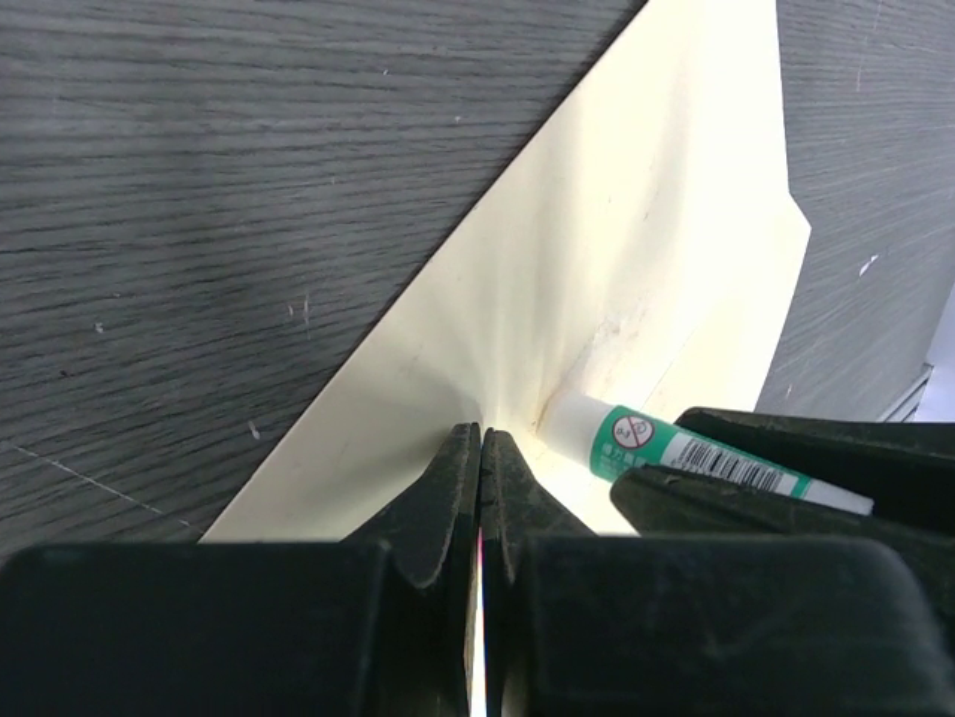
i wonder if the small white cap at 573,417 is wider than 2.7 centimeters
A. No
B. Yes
A
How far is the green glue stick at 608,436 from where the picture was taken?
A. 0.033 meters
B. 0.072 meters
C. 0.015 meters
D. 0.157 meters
D
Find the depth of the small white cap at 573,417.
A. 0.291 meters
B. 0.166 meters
B
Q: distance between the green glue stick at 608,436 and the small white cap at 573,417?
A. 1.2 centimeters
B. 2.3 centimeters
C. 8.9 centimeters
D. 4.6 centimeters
A
